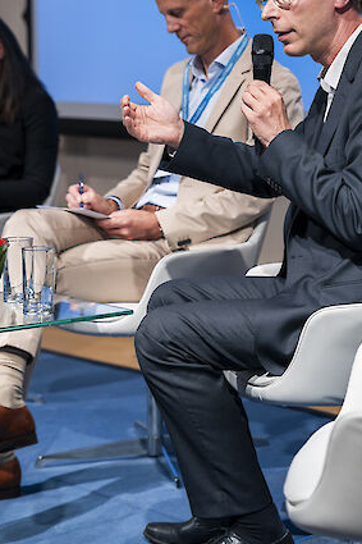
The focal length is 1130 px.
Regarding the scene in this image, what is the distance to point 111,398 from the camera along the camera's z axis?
14.7 ft

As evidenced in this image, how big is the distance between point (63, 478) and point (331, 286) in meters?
1.37

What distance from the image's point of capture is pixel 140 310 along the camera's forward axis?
3.32 meters

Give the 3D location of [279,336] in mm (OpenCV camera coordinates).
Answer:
(233, 151, 2668)

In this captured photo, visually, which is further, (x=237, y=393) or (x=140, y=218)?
(x=140, y=218)

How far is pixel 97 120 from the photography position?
539 centimetres

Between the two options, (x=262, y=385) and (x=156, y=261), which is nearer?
(x=262, y=385)

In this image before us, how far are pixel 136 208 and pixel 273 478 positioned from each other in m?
0.98

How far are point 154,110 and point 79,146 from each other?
2653mm

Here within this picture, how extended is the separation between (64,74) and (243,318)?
324 cm

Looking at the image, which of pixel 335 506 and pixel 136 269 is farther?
pixel 136 269

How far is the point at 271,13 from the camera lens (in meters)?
2.74

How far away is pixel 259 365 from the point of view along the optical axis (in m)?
2.76

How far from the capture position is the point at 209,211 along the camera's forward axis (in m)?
3.41

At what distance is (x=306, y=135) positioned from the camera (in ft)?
9.47

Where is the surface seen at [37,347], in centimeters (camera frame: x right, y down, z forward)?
(-43, 22, 337)

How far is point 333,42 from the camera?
108 inches

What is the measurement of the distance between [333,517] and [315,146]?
122cm

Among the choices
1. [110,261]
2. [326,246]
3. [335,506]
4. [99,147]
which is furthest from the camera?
[99,147]

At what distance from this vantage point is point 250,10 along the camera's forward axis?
459 cm

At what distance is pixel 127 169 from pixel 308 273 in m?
2.68

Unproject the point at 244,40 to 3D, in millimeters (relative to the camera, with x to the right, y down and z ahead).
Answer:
(209, -756, 3658)

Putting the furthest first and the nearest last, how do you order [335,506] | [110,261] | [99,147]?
[99,147], [110,261], [335,506]
